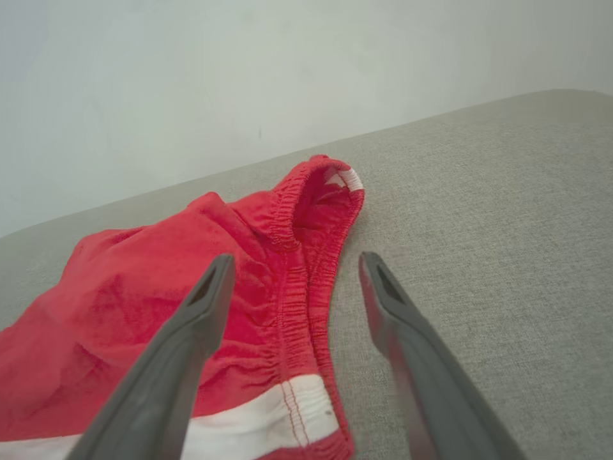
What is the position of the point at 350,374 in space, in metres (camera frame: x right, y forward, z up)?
(0.023, 0.158, -0.076)

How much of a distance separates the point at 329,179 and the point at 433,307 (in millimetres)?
117

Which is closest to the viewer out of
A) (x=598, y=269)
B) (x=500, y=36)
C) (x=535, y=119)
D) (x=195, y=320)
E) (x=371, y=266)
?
(x=195, y=320)

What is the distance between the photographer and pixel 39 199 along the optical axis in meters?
0.710

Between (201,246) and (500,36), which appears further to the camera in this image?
(500,36)

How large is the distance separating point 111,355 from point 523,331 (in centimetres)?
21.3

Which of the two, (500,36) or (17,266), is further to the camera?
(500,36)

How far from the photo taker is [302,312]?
0.182 metres

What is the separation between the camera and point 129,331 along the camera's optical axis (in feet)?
0.548

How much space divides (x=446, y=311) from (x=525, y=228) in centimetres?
8.6

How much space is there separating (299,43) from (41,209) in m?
0.691

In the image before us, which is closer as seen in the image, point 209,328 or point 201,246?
point 209,328

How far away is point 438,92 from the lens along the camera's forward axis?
1.850 feet

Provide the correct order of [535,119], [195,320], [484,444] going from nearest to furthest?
1. [484,444]
2. [195,320]
3. [535,119]

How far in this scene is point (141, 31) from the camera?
0.542 meters

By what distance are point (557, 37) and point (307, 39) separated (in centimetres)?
40.9

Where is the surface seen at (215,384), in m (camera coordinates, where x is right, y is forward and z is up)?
(-0.045, 0.148, -0.077)

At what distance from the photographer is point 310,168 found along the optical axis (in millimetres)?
220

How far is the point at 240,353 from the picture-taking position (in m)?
0.156

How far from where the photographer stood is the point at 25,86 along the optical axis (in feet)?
1.939

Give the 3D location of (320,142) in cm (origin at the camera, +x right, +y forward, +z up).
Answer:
(2.8, 62.0, 17.0)

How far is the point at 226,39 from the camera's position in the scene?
1.786ft

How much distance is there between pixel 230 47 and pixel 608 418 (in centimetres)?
63.4
